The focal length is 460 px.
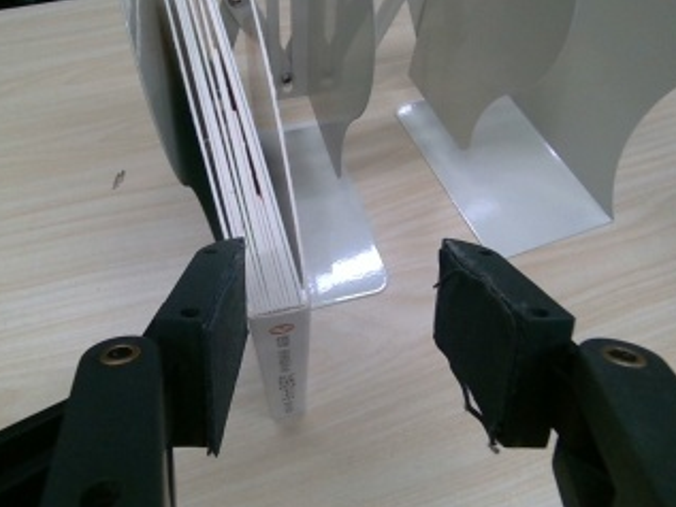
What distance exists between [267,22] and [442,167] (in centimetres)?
14.1

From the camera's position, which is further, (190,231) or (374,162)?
(374,162)

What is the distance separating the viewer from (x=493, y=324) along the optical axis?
3.31 inches

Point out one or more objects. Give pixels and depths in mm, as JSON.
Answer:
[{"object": "thin white book", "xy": [280, 350], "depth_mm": 135}]

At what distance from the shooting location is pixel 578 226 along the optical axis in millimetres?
291

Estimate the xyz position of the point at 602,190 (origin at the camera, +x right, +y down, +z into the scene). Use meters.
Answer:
(0.162, -0.039, 0.295)

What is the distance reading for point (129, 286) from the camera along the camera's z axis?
25.2 cm

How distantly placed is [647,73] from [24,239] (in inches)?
14.09

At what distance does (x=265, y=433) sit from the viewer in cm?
21.8

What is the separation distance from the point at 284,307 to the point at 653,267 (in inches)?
10.57

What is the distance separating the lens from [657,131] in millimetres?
340

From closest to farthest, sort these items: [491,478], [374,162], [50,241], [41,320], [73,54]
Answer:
[491,478] < [41,320] < [50,241] < [374,162] < [73,54]

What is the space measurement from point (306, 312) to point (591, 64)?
0.256 m

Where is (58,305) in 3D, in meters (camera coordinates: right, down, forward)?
(-0.154, 0.029, 0.243)

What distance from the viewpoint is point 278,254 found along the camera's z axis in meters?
0.105

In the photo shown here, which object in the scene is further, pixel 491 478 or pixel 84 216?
pixel 84 216

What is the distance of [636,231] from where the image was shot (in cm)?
29.4

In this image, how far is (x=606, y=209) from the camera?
0.971ft
